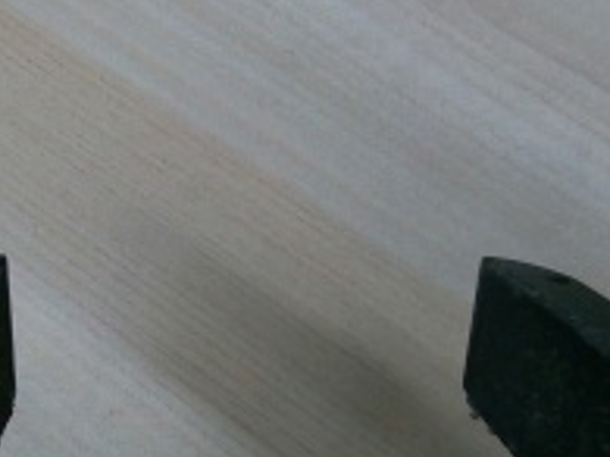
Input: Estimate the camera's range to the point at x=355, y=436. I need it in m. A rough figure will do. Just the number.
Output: 0.13
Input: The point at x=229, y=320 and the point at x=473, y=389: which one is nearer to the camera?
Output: point at x=473, y=389
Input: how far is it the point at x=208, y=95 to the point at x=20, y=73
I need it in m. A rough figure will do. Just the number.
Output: 0.04
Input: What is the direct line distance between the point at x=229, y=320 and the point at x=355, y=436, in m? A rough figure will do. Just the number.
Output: 0.03
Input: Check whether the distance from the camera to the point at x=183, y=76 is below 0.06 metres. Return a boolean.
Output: false
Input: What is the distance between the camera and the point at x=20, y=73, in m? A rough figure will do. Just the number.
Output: 0.14
